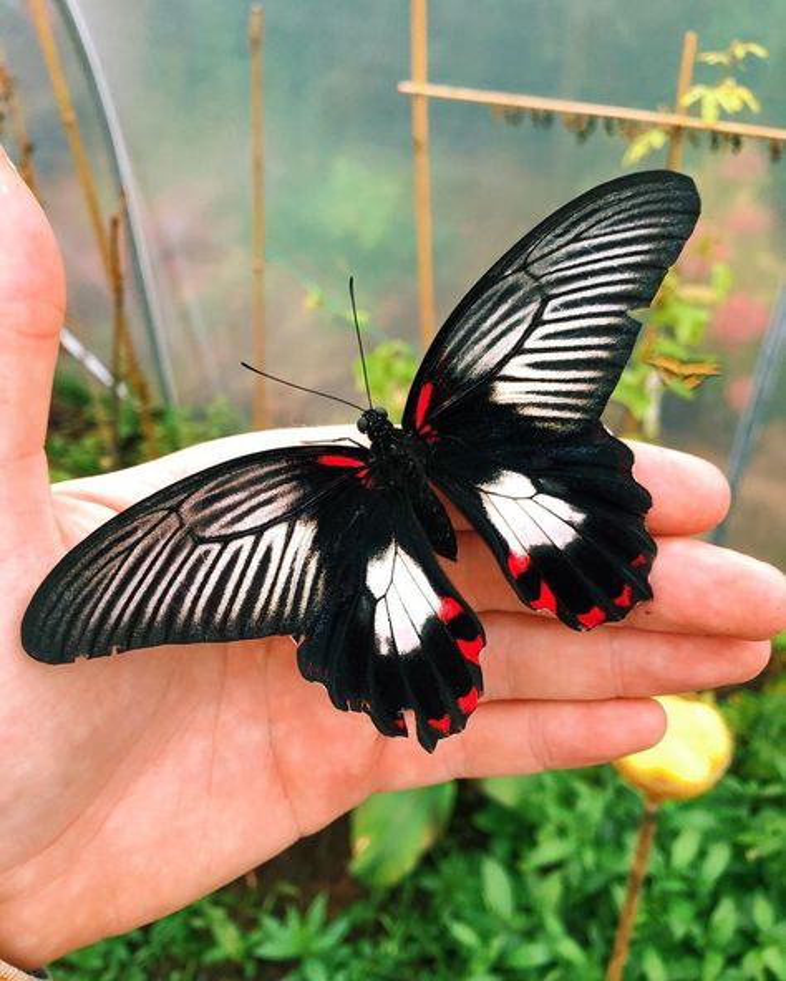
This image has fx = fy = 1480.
Question: Depth of the black butterfly at (385, 504) from the viewer? Roughly is fine.
Answer: Approximately 236 millimeters.

Question: Could you tell me how long the black butterfly at (385, 504) is in the real world? Roughly is fine.
Answer: Looks like 125 millimeters.

